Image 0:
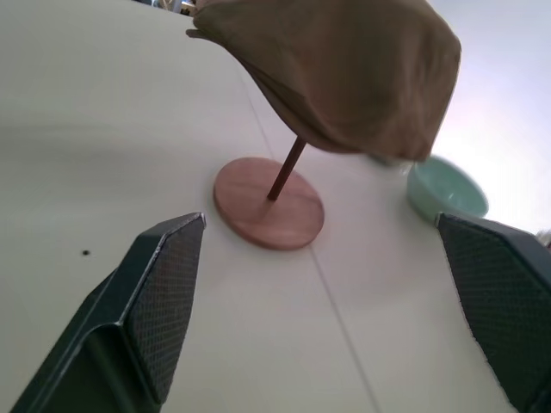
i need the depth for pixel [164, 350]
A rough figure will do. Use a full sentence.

In camera coordinates, pixel [164, 350] has a depth of 3 in.

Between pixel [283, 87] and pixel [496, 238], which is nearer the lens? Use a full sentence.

In this photo, of pixel [496, 238] and pixel [283, 87], the one closer to the camera is pixel [496, 238].

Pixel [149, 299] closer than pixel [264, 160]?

yes

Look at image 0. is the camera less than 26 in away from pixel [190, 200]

yes

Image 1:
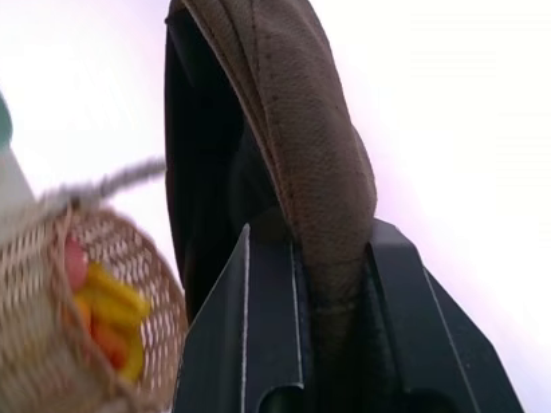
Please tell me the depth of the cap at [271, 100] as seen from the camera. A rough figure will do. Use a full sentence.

The distance between the lens and the cap at [271, 100] is 3 in.

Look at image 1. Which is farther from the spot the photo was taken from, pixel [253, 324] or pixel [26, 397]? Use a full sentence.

Of pixel [253, 324] and pixel [26, 397], the one farther from the camera is pixel [26, 397].

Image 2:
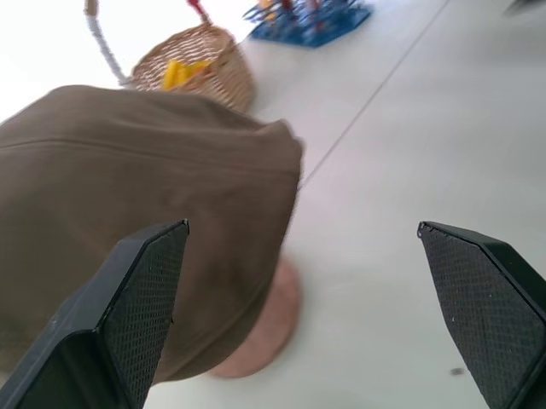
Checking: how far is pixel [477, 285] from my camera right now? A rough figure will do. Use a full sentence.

Relative to the camera, pixel [477, 285] sits at a depth of 3 in.

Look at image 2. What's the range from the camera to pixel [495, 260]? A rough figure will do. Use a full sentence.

Pixel [495, 260] lies at roughly 3 in from the camera.

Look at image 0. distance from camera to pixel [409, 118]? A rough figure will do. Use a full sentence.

Pixel [409, 118] has a depth from the camera of 10 in.

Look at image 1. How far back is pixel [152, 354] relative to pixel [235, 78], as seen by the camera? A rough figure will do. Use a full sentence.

Pixel [152, 354] sits deeper in the scene than pixel [235, 78], by 15 in.

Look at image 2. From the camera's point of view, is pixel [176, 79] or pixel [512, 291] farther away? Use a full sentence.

Between pixel [512, 291] and pixel [176, 79], the greater distance from the camera belongs to pixel [176, 79].

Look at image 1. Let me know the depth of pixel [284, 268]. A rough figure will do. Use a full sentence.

Looking through the camera, pixel [284, 268] is about 3 in away.

